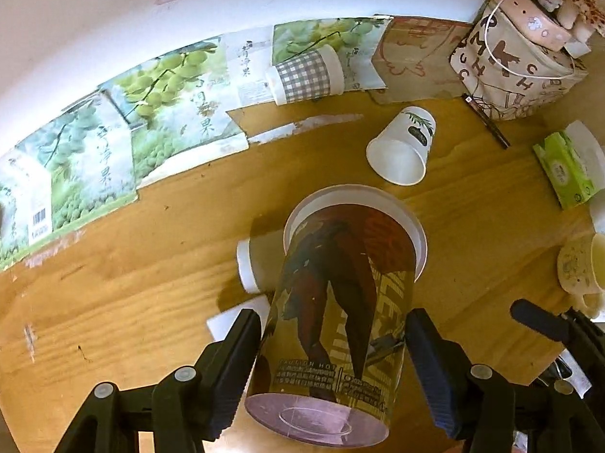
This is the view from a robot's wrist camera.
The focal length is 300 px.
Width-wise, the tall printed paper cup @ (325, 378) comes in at 5 centimetres.
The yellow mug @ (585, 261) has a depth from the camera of 32 centimetres.
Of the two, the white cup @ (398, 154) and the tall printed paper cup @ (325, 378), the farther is the white cup.
